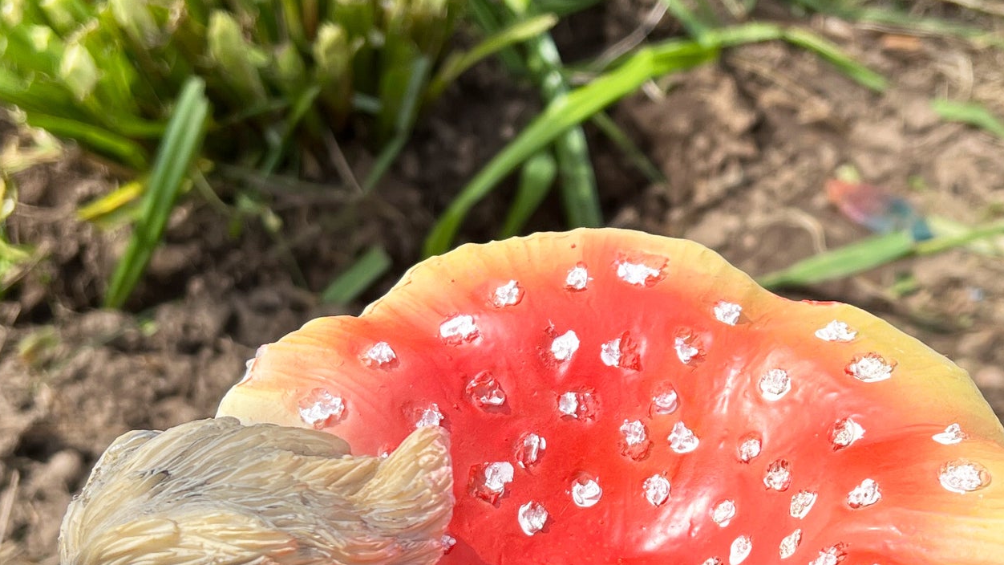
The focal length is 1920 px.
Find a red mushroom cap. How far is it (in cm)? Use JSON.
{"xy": [650, 526], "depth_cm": 35.9}
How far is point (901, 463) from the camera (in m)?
0.33
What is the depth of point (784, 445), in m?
0.35
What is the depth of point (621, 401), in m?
0.36
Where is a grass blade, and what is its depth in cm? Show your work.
Pixel: (611, 95)
Endpoints: (427, 237), (816, 35)
Size in the image = sqrt((816 - 427)^2 + (237 - 35)^2) = 438 px
Real size: about 14.4 cm
Distance from the camera = focal length * real size / size in the image = 1920 * 14.4 / 438 = 63.1 cm
